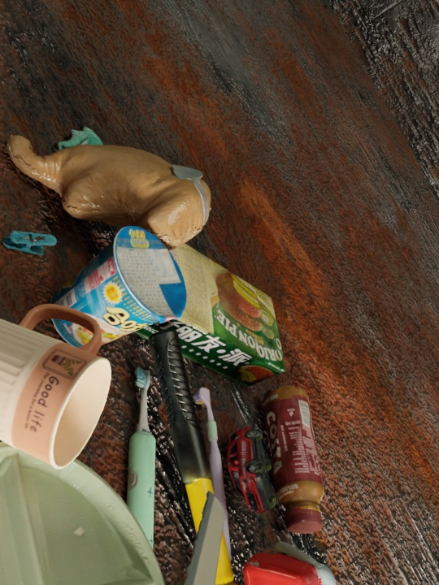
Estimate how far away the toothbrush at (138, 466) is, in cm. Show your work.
Edge pixels: (143, 368), (143, 532)
Actual span parallel to the image plane ≈ 15.6 cm
Span in pixels = 532 - 368 = 164 px
Focal length ≈ 750 px
Distance = focal length * actual span / span in pixels = 750 * 15.6 / 164 = 71.3 cm
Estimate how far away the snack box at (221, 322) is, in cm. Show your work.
Edge pixels: (173, 250), (284, 371)
Actual span parallel to the image plane ≈ 19.6 cm
Span in pixels = sqrt((284 - 173)^2 + (371 - 250)^2) = 164 px
Distance = focal length * actual span / span in pixels = 750 * 19.6 / 164 = 89.6 cm
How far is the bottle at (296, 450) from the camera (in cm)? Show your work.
Edge pixels: (284, 386), (305, 533)
Actual span parallel to the image plane ≈ 18.1 cm
Span in pixels = sqrt((305 - 284)^2 + (533 - 386)^2) = 148 px
Distance = focal length * actual span / span in pixels = 750 * 18.1 / 148 = 91.7 cm
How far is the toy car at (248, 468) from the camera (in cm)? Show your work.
Edge pixels: (239, 429), (263, 512)
Actual span parallel to the image plane ≈ 9.4 cm
Span in pixels = sqrt((263 - 239)^2 + (512 - 429)^2) = 86 px
Distance = focal length * actual span / span in pixels = 750 * 9.4 / 86 = 82.0 cm
